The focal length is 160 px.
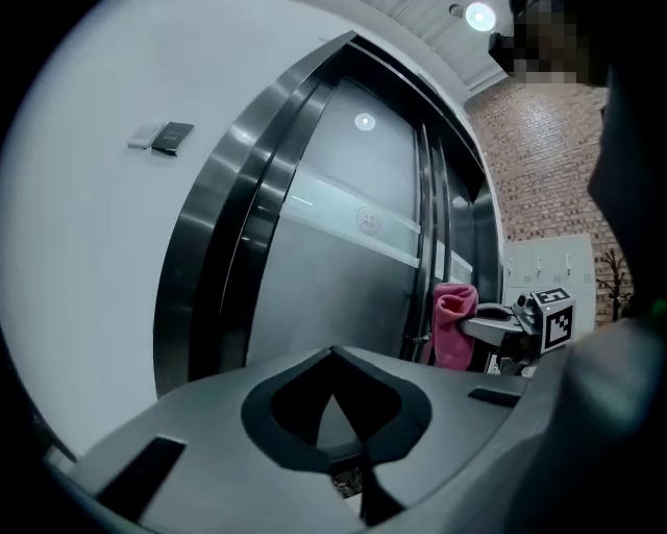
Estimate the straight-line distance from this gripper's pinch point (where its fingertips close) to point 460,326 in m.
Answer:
0.217

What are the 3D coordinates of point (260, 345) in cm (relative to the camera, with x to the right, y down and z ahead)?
(-23.3, 25.7, 43.9)

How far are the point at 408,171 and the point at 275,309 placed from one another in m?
0.997

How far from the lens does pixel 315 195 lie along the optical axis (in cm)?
56.0

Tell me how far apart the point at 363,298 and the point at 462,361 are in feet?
1.458

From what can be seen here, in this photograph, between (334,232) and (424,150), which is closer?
(334,232)

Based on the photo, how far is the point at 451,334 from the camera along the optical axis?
8.18 inches

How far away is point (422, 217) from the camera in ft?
2.640

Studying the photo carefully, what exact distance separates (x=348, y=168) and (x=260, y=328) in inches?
27.99

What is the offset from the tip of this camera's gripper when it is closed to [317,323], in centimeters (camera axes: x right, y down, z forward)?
(-6.7, 15.7, 42.5)

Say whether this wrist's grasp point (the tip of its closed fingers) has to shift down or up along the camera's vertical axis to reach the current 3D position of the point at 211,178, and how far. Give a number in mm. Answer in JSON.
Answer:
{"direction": "up", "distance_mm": 216}

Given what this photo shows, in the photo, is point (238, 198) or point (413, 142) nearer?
point (238, 198)

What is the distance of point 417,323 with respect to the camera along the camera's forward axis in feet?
2.118

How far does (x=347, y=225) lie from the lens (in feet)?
2.001

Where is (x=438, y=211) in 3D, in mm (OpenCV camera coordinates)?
(651, -331, 861)

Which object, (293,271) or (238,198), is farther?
(293,271)

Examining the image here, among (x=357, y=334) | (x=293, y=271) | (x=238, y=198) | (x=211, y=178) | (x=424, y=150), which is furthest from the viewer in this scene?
(x=424, y=150)

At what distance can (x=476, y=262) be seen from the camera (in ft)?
3.830

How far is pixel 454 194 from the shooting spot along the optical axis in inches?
41.85

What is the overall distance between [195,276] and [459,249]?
1.421 meters

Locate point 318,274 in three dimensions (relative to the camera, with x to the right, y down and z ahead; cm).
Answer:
(-5.5, 3.7, 54.9)

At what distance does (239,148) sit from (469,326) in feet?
1.740

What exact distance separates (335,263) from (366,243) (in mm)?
166

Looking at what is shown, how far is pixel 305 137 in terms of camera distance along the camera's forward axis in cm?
54.7

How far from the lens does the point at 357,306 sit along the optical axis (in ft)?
2.004

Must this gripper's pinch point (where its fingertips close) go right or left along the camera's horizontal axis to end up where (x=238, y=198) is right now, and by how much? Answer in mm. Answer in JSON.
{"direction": "left", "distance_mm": 230}

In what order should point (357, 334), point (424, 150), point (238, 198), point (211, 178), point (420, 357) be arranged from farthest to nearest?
1. point (424, 150)
2. point (420, 357)
3. point (357, 334)
4. point (238, 198)
5. point (211, 178)
